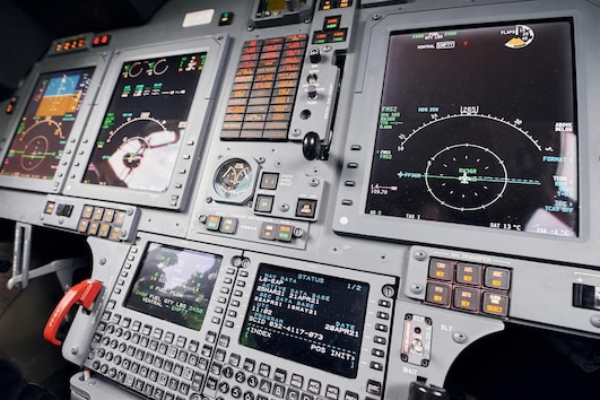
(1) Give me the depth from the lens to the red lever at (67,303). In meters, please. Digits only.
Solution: 0.488
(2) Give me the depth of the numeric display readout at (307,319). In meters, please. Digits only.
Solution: 0.422
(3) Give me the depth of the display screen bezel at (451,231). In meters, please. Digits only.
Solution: 0.409
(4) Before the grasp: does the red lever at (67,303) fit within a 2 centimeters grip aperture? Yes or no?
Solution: No
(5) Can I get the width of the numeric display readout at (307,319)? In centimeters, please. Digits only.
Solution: 11.3
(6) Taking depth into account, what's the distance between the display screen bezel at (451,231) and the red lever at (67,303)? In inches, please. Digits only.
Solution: 16.1
